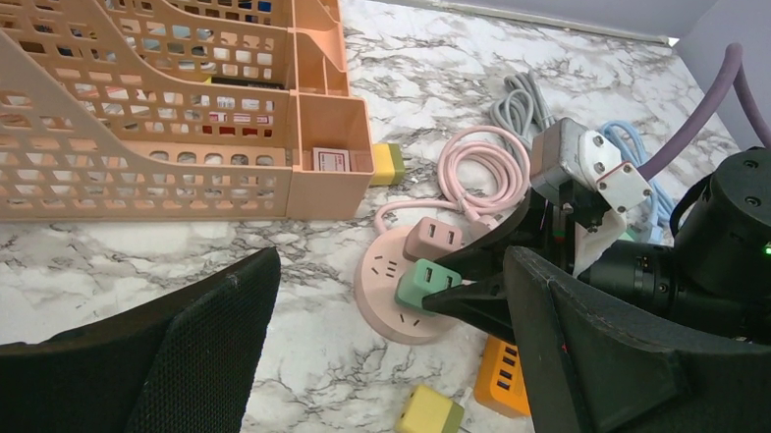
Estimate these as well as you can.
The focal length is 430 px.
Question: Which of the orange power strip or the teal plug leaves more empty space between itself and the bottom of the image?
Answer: the teal plug

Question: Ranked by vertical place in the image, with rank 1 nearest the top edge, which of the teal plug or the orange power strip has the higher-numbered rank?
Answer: the orange power strip

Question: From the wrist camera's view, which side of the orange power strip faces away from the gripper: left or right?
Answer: right

